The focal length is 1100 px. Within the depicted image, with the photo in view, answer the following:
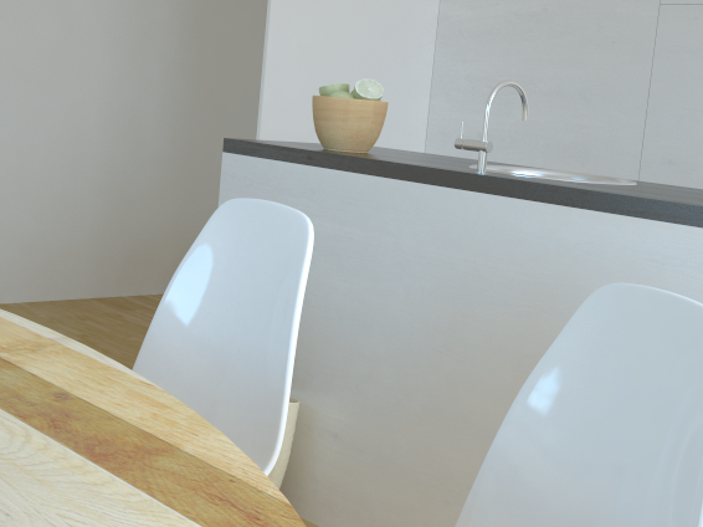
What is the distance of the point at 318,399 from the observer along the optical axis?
2.83 m

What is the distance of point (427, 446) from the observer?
256 cm

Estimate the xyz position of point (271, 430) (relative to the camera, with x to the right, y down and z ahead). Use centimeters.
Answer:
(-13, 26, 172)

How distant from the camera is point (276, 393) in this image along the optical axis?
1733 millimetres

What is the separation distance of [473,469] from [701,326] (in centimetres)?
133

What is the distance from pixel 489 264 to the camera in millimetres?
2411

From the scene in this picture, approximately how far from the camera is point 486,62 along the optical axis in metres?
4.68

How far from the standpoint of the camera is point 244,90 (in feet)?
19.3

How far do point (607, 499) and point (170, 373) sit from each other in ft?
3.01

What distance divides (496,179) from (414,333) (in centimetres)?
43

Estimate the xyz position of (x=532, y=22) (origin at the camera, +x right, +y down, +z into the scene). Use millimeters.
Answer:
(743, -989, 4505)

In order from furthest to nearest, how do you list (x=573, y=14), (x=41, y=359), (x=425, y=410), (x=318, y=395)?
(x=573, y=14), (x=318, y=395), (x=425, y=410), (x=41, y=359)

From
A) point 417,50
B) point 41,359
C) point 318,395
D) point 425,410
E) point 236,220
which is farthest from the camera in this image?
point 417,50

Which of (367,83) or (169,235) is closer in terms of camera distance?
(367,83)

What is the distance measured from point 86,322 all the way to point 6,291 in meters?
0.50

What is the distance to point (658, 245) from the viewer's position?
211 centimetres

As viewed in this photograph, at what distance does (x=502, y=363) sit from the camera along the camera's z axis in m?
2.40

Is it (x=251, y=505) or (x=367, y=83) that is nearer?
(x=251, y=505)

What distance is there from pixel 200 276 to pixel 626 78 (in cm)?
270

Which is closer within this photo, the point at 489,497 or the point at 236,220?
the point at 489,497

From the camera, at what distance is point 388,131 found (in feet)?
15.7

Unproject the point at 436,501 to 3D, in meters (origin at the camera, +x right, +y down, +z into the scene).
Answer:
(0.19, 0.54, 2.55)

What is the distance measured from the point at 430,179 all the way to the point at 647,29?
1974 millimetres
